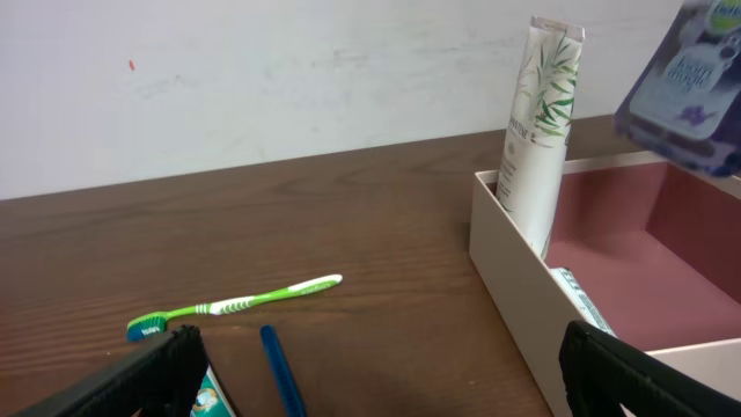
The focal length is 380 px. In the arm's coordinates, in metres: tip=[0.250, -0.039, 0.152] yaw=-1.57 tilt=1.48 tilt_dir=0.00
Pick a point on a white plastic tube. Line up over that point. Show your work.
White plastic tube: at (534, 156)
Spot straight below the gripper: below the image
Gap right in the image ≈ 0.109 m
Gap up in the image ≈ 0.175 m
Image right, in the arm's axes = (cos(yaw), sin(yaw)) = (cos(-1.57), sin(-1.57)) = (0.001, -1.000)
Image up, in the arm's axes = (-sin(yaw), cos(yaw)) = (1.000, 0.001)
Move = gap right × image right + gap up × image up = 0.109 × (0.001, -1.000) + 0.175 × (1.000, 0.001) = (0.175, -0.109) m
Goal = tip + move = (0.250, -0.039) + (0.175, -0.109) = (0.425, -0.148) m
Distance to move = √(0.175² + (-0.109)²) = 0.206 m
Lined up to begin with (within 0.02 m)? 0.206 ≥ 0.02, so no
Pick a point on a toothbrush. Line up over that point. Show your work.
Toothbrush: at (147, 324)
Spot straight below the gripper: below the image
Gap right in the image ≈ -0.200 m
Gap up in the image ≈ 0.153 m
Image right, in the arm's axes = (cos(yaw), sin(yaw)) = (cos(-1.57), sin(-1.57)) = (0.001, -1.000)
Image up, in the arm's axes = (-sin(yaw), cos(yaw)) = (1.000, 0.001)
Move = gap right × image right + gap up × image up = -0.200 × (0.001, -1.000) + 0.153 × (1.000, 0.001) = (0.153, 0.200) m
Goal = tip + move = (0.250, -0.039) + (0.153, 0.200) = (0.403, 0.161) m
Distance to move = √(0.153² + 0.200²) = 0.252 m
Lined up to begin with (within 0.02 m)? 0.252 ≥ 0.02, so no
